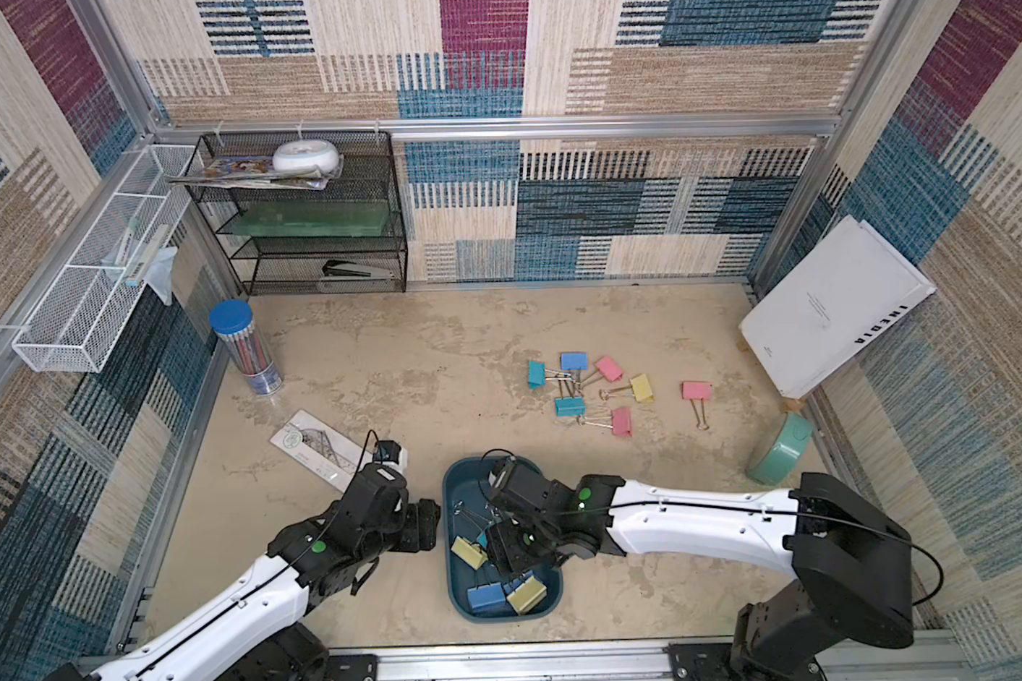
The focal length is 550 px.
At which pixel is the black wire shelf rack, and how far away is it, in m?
(302, 210), 1.085 m
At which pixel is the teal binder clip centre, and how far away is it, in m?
(563, 408), 1.019 m
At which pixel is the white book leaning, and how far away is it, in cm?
(842, 297), 91.3 cm
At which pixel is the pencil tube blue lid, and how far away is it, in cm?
(231, 320), 90.7 cm
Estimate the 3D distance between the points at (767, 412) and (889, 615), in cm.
63.4
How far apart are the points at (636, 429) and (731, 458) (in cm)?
16.6
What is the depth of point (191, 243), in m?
1.097
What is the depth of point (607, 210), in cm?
112.9
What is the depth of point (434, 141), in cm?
100.3
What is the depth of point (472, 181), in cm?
107.3
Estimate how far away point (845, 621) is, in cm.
45.1
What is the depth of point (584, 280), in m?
1.267
